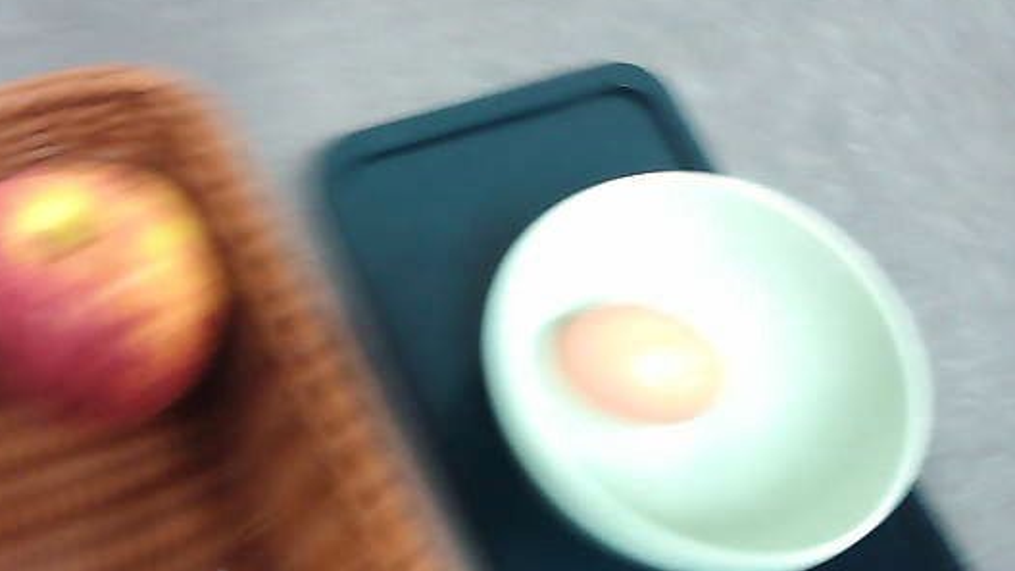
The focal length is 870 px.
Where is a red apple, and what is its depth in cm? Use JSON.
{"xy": [77, 273], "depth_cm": 23.1}
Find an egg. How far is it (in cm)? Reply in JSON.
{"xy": [633, 360], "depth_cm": 32.3}
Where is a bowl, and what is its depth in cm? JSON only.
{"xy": [756, 489], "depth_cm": 30.2}
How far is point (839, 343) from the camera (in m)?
0.309
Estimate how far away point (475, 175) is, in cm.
35.4
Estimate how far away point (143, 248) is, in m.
0.240
